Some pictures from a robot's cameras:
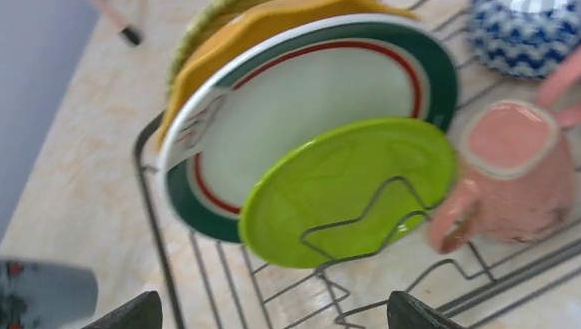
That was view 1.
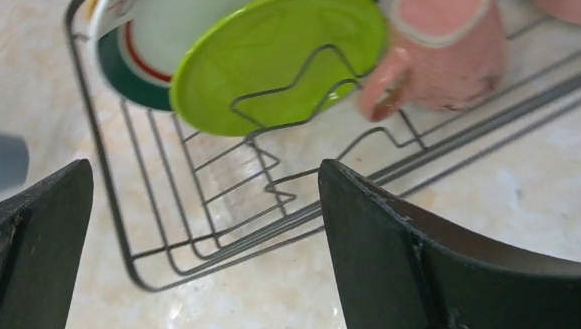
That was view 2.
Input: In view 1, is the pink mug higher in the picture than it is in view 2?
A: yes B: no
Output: B: no
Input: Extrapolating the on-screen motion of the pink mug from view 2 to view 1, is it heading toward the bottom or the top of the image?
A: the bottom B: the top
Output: A: the bottom
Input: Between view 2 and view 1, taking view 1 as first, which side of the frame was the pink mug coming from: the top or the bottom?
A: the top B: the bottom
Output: B: the bottom
